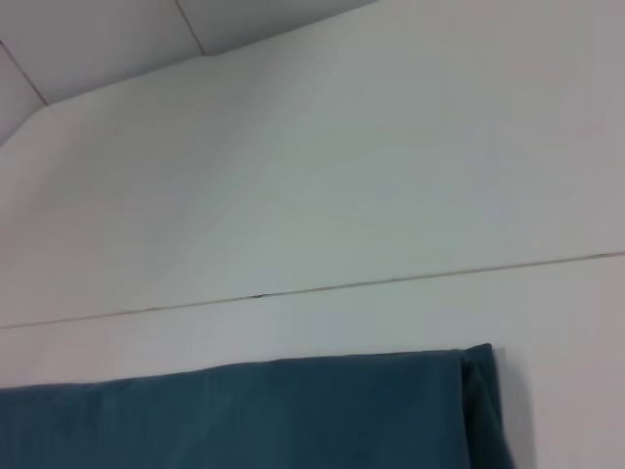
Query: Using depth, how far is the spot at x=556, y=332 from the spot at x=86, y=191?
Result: 24.9 in
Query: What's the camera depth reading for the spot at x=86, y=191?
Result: 30.9 in
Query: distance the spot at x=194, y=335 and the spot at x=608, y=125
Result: 14.5 in
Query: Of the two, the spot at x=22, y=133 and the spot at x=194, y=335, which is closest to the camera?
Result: The spot at x=194, y=335
